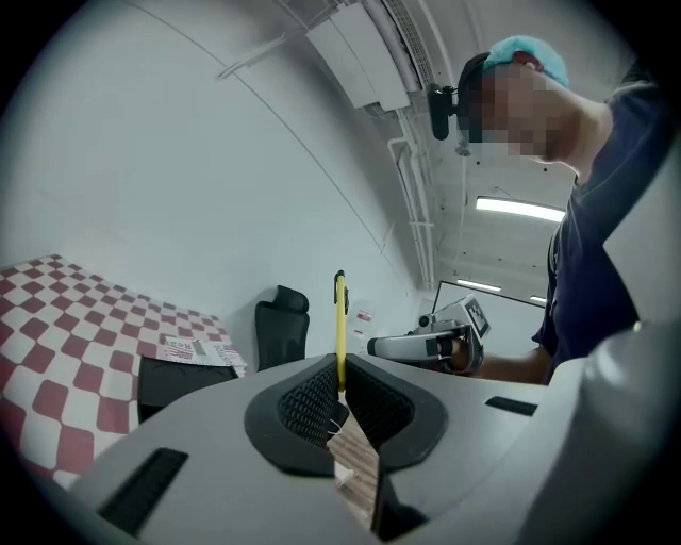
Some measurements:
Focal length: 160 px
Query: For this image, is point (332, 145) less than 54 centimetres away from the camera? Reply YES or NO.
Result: NO
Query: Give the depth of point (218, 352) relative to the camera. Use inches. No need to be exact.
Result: That's 18 inches.
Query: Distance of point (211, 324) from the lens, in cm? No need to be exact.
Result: I'd say 69 centimetres.
